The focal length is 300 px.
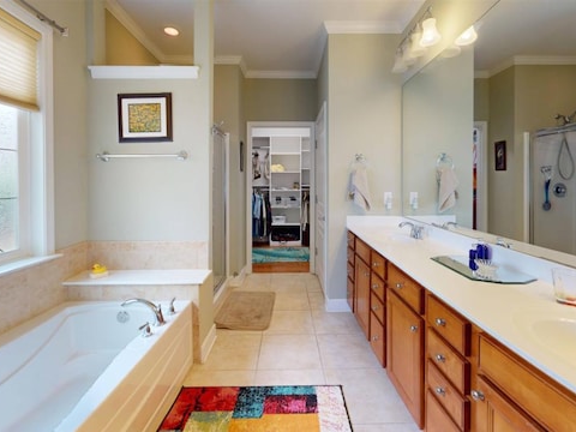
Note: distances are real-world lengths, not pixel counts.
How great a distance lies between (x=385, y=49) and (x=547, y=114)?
198 centimetres

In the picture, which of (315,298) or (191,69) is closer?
(191,69)

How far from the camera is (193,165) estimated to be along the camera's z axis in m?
2.36

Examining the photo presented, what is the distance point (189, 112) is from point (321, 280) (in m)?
2.43

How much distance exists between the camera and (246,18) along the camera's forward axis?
2.89 m

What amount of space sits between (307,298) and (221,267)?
1.05 meters

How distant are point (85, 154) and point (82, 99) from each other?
41 cm

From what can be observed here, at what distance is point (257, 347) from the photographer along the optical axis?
2.40m

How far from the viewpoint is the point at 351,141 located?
300cm

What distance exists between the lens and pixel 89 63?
233 centimetres

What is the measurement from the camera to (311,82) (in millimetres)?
4241

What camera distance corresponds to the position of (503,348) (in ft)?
2.97

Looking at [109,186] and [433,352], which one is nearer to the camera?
[433,352]

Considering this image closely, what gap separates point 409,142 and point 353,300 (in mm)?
1573

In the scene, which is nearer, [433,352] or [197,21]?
[433,352]

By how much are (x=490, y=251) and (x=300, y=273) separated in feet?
10.3

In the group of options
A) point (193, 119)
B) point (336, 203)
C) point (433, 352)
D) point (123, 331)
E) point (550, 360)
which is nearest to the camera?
point (550, 360)

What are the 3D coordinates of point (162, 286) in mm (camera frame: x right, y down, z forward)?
(-884, 496, 2127)

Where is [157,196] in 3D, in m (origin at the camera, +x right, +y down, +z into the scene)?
(-1.02, -0.16, 2.37)

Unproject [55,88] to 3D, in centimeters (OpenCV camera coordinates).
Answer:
(-156, -86, 203)

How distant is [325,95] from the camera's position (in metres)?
3.18

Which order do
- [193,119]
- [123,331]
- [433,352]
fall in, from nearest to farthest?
[433,352] < [123,331] < [193,119]

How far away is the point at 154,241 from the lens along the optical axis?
238 cm
